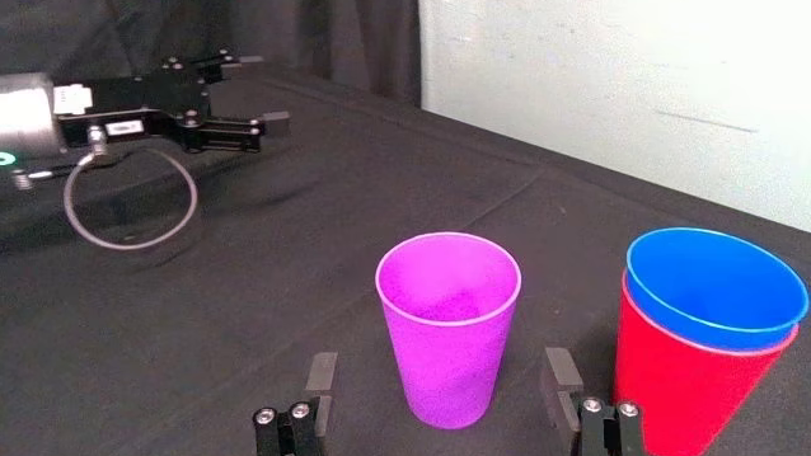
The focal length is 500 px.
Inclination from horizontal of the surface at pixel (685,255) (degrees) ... 87°
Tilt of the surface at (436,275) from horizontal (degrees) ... 85°
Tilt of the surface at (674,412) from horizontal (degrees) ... 83°
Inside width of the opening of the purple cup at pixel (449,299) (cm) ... 6.0 centimeters
